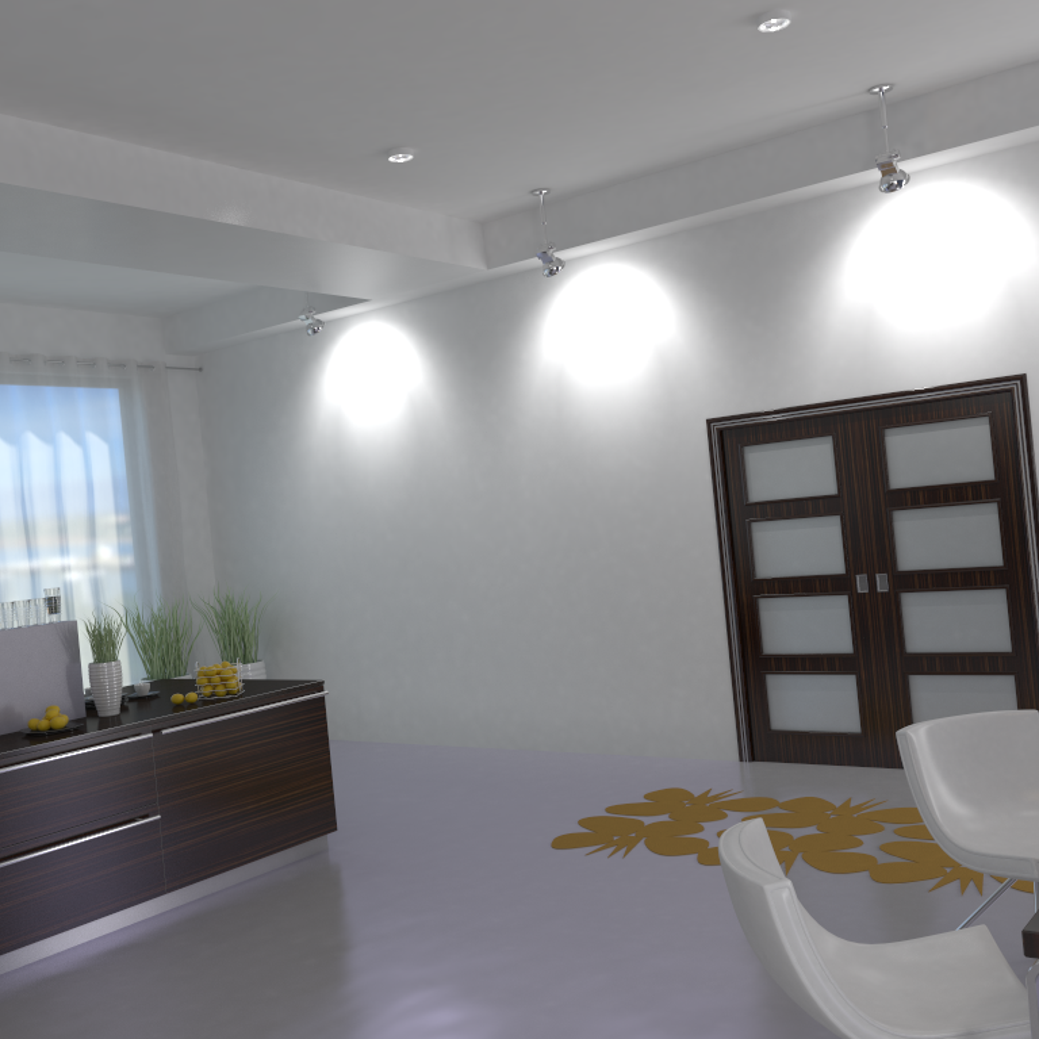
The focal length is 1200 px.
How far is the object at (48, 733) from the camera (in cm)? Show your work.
Edges: (24, 734), (83, 726)
Real size: about 25.6 cm
Size in the image = sqrt((83 - 24)^2 + (734 - 726)^2) = 60 px
Depth = focal length * real size / size in the image = 1200 * 25.6 / 60 = 512.0 cm
